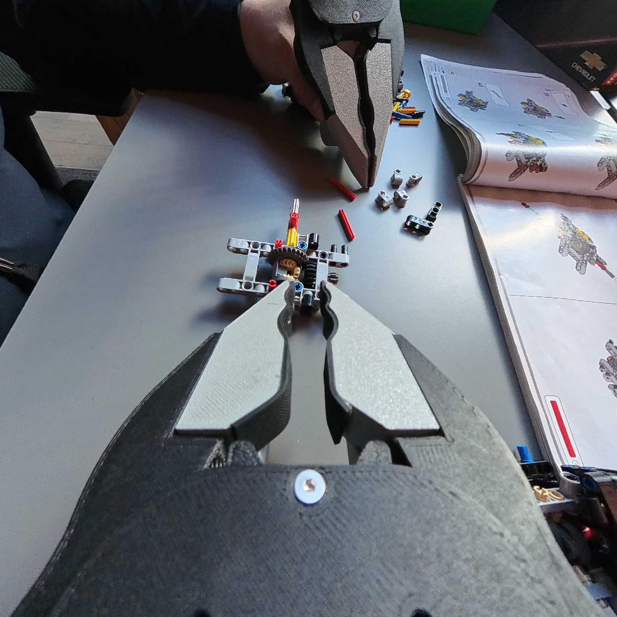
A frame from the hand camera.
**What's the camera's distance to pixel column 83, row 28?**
24.1cm

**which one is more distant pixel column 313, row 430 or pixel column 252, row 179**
Pixel column 252, row 179

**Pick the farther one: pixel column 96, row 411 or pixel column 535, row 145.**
Pixel column 535, row 145

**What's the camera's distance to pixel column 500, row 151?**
22.9cm

